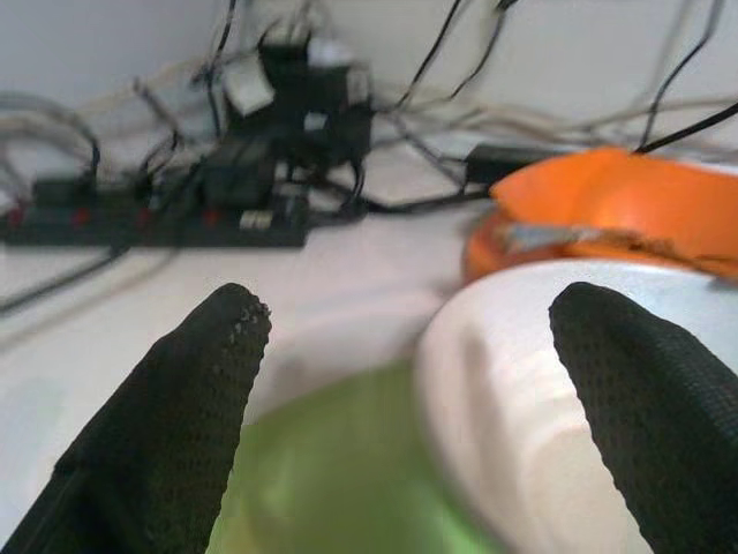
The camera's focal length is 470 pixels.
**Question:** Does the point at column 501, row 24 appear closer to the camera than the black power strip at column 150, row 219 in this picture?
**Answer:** no

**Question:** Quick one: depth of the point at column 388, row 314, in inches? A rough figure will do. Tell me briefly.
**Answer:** Looks like 12 inches.

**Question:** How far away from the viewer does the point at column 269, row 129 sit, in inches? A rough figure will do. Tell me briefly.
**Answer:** Roughly 20 inches.

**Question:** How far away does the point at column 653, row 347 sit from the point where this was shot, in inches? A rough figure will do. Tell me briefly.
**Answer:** Roughly 3 inches.

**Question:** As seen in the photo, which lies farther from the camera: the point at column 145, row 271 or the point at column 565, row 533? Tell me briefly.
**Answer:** The point at column 145, row 271 sits farther back.

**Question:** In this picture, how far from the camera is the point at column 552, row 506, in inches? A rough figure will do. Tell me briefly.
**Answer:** Approximately 7 inches.

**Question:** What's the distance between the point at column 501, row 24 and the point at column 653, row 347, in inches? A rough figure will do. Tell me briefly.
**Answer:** They're about 19 inches apart.

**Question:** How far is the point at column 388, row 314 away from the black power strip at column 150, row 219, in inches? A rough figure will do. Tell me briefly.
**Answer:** Around 8 inches, point to point.

